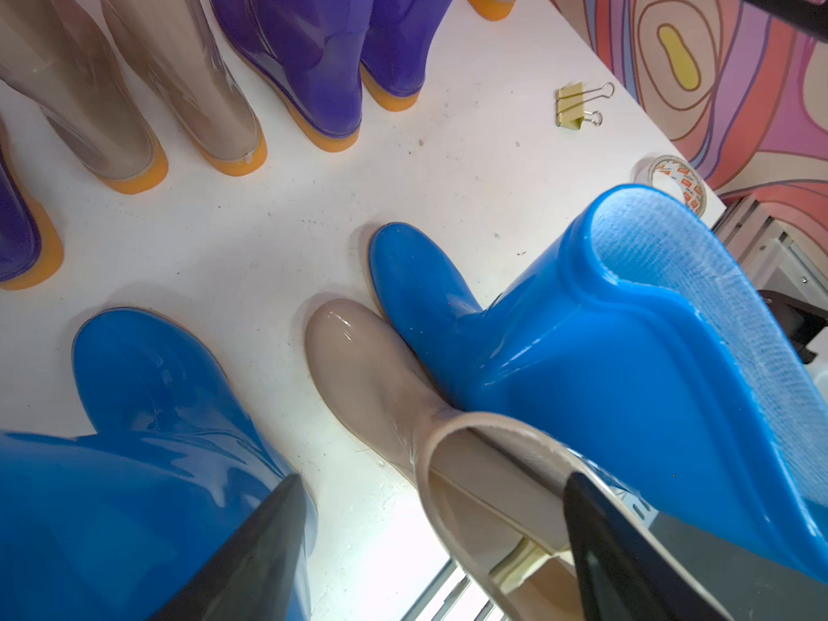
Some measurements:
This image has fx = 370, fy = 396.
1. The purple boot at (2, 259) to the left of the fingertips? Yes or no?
Yes.
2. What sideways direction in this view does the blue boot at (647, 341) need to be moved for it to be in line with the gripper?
Left.
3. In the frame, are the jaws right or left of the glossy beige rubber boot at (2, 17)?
Right.
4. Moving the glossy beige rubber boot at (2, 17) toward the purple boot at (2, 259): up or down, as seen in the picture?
Down.
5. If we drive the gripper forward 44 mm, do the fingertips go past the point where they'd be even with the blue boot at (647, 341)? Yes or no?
No.
